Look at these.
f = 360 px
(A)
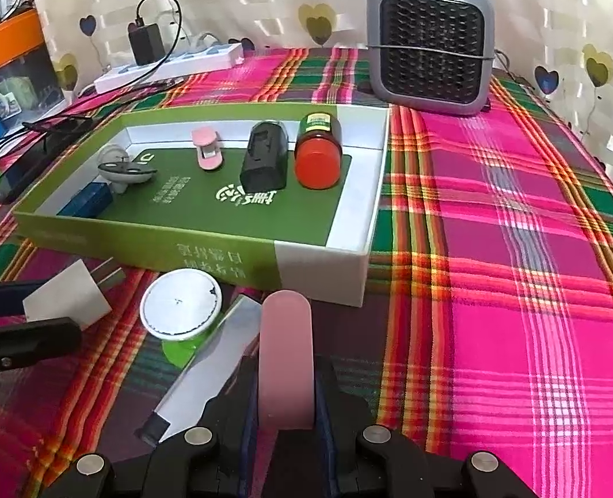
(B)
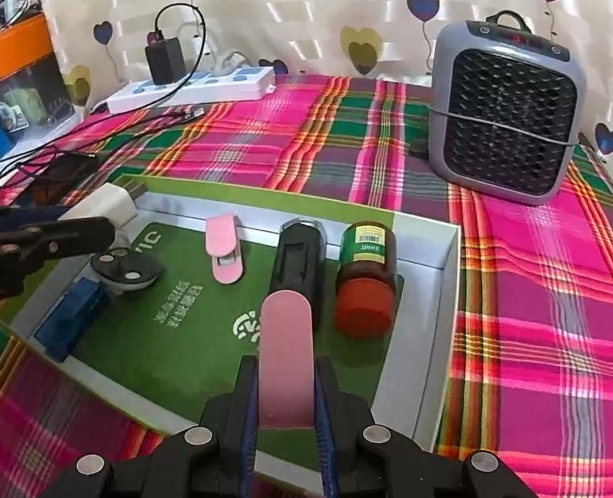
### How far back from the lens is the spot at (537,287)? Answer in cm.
18.9

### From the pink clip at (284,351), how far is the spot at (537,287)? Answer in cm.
17.3

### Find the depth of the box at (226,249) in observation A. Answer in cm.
15.3

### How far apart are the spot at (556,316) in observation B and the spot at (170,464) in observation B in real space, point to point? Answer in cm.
21.5

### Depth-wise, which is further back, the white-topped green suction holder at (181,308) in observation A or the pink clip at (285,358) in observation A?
white-topped green suction holder

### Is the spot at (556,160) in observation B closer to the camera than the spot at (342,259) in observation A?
no

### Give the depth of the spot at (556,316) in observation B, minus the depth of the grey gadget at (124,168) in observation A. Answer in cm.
-5.9

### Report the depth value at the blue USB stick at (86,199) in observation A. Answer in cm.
21.6

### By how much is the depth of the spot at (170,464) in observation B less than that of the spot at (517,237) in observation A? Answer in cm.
12.7

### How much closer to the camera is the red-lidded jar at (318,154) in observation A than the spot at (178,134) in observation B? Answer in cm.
16.1

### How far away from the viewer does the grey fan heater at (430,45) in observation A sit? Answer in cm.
26.3

